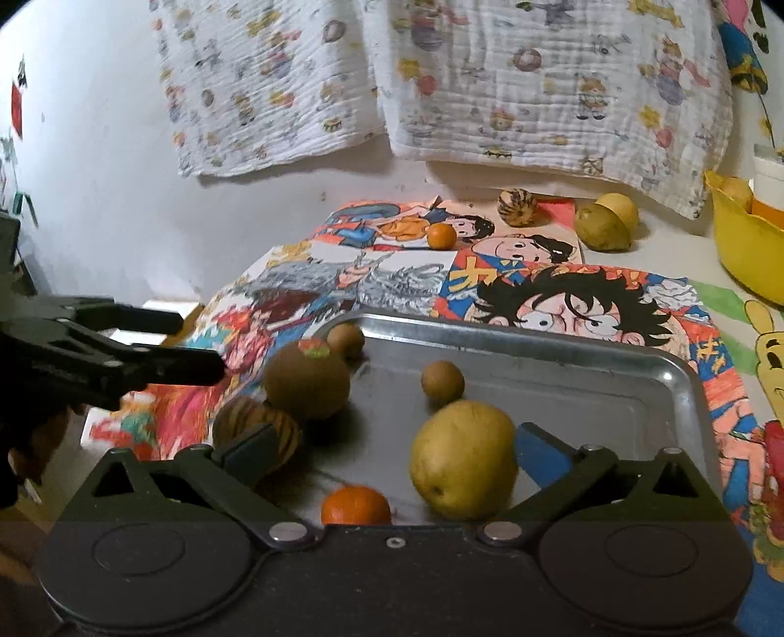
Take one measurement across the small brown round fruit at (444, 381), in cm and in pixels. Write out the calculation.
Actual size ≈ 2.7 cm
Endpoints: (422, 390), (462, 374)
Apparent size = √((462 − 422)² + (390 − 374)²) = 43 px
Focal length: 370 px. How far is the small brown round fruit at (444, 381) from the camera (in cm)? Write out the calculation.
Depth = focal length × actual size / apparent size = 370 × 2.7 / 43 = 23.2 cm
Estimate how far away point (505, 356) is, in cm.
26.5
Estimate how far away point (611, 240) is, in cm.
35.4
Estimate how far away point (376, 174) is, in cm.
54.0
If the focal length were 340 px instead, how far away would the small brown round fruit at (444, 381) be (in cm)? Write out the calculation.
Depth = focal length × actual size / apparent size = 340 × 2.7 / 43 = 21.3 cm
